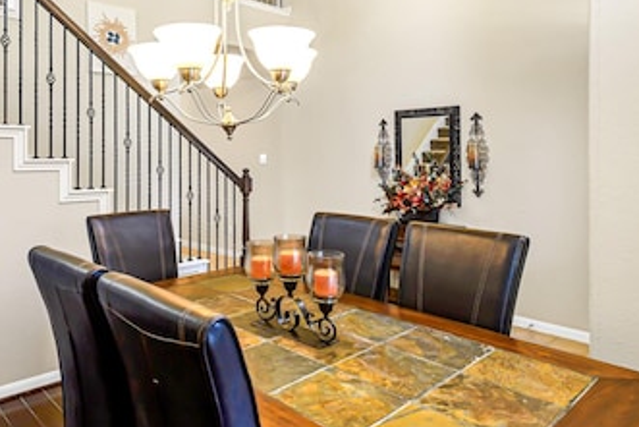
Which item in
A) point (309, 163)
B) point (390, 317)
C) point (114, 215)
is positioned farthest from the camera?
point (309, 163)

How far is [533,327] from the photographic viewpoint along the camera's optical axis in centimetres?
415

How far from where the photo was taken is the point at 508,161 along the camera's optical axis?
13.4ft

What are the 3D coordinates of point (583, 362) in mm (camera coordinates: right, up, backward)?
(721, -404, -1616)

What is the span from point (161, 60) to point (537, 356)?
1.73 meters

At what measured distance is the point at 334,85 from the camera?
202 inches

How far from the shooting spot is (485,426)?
123 cm

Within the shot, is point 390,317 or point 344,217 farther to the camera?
point 344,217

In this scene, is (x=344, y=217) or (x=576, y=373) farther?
(x=344, y=217)

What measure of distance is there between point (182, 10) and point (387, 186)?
2.48m

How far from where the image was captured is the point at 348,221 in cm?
245

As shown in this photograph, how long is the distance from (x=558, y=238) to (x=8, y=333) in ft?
11.7

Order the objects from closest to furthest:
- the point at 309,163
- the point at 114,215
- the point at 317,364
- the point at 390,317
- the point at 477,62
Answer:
1. the point at 317,364
2. the point at 390,317
3. the point at 114,215
4. the point at 477,62
5. the point at 309,163

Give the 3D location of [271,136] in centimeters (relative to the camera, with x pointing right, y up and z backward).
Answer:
(-56, 87, -570)

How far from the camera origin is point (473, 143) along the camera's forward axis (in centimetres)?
422

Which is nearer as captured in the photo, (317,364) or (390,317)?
(317,364)

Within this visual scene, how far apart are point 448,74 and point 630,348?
8.48 feet

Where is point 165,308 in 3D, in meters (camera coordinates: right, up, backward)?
(-0.28, -0.17, -0.92)

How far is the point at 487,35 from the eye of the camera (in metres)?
4.09

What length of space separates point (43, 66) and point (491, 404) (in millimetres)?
3992

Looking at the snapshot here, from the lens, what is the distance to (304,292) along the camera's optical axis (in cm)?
214

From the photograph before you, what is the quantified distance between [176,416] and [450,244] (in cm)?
139

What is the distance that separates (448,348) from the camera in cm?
166
